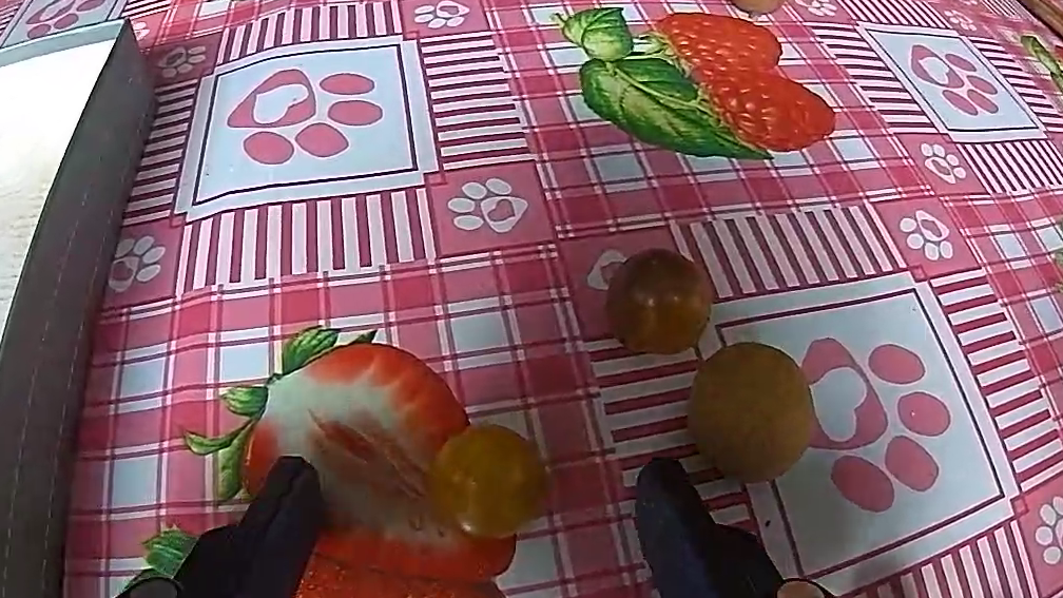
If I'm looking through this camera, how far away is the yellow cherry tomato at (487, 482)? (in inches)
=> 4.3 in
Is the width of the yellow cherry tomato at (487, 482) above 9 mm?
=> yes
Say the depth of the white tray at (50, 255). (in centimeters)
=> 12.3 cm
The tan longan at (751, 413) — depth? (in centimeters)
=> 11.0 cm
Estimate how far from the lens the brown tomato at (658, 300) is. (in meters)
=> 0.129 m
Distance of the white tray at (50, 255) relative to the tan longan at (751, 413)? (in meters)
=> 0.149 m
